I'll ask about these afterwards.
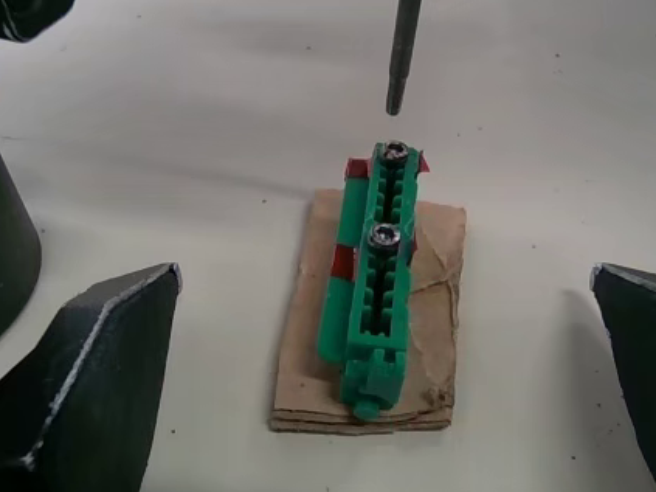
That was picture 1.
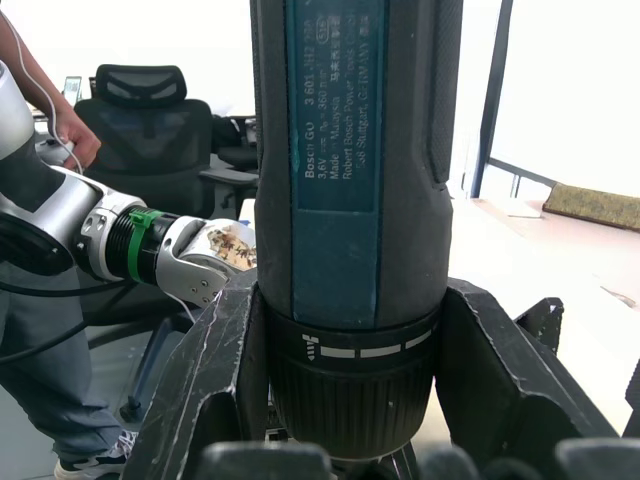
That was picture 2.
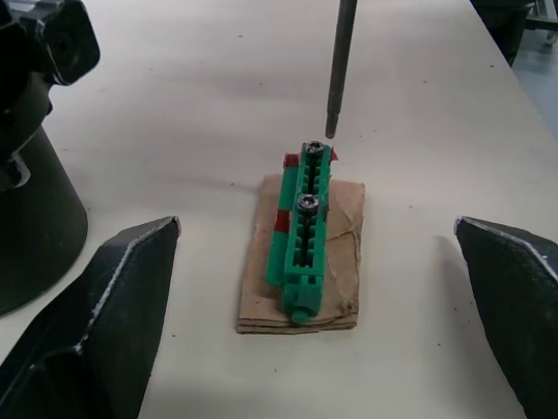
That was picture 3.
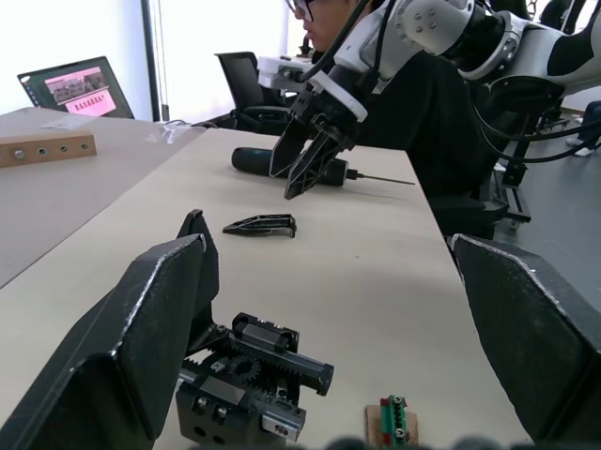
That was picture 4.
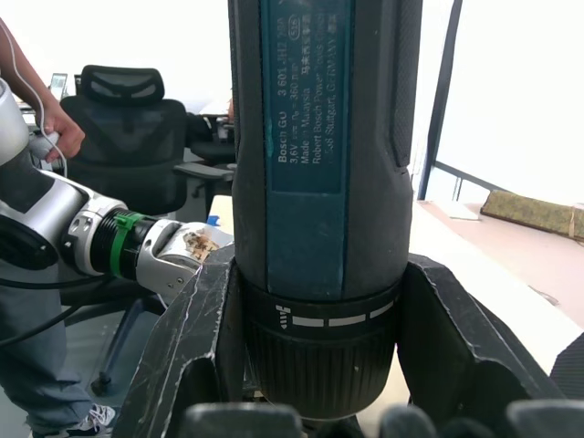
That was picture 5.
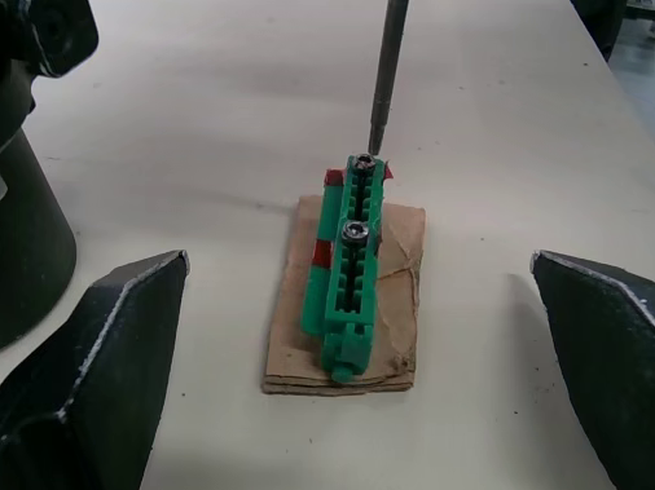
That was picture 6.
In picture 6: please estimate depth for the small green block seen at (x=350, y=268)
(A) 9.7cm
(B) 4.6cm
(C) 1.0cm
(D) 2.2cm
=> A
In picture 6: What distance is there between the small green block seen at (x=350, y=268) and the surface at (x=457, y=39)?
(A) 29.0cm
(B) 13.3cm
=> B
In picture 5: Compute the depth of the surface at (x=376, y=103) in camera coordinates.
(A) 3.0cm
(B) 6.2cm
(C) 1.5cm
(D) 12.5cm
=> B
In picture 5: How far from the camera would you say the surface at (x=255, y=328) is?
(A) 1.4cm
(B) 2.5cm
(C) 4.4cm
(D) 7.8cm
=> D
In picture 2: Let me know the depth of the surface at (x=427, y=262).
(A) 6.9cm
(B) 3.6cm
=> A
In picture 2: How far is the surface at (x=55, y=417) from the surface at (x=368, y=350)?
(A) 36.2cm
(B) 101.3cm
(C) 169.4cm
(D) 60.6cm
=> B
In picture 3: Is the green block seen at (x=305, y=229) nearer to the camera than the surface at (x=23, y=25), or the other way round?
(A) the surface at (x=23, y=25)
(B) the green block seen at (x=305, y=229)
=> A
